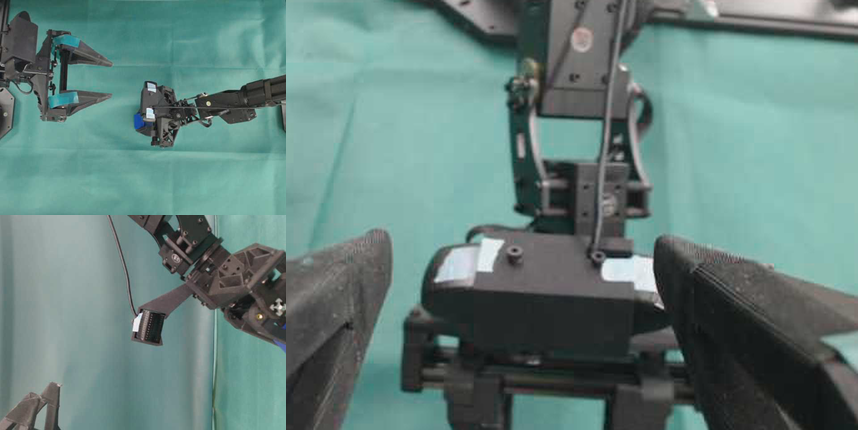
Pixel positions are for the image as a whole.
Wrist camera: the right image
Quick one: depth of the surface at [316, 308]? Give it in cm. 10.6 cm.
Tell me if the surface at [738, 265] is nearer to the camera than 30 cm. Yep.
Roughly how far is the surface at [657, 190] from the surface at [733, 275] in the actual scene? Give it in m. 0.450 m.
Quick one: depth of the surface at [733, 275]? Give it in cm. 12.1 cm.
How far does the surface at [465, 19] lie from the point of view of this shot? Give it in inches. 25.4 in.
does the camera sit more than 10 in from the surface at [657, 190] Yep.
